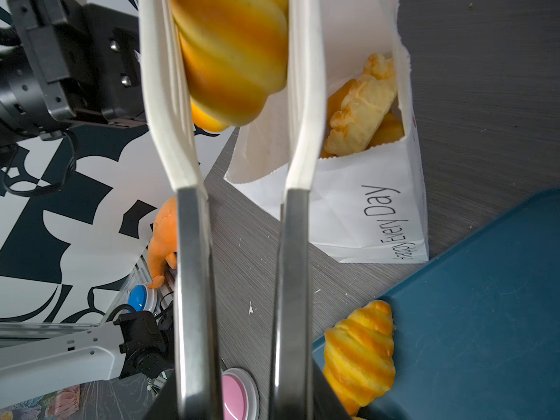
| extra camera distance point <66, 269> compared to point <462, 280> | 8.7 in |
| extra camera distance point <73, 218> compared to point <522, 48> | 5.2 in |
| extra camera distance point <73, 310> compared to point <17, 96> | 17.1 in |
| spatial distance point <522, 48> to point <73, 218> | 32.4 in |
